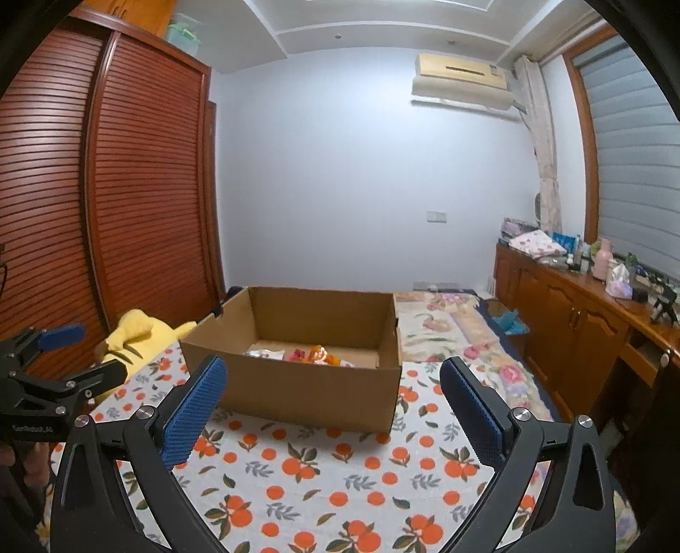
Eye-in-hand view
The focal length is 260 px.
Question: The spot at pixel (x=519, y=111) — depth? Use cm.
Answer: 151.2 cm

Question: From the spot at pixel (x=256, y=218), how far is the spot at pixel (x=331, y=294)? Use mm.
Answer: 1934 mm

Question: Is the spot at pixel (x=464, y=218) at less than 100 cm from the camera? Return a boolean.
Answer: false

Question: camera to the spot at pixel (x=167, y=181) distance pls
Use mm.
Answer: 925 mm

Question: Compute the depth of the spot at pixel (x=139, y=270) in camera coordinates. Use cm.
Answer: 81.8 cm

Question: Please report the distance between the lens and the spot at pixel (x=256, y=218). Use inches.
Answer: 87.2 in

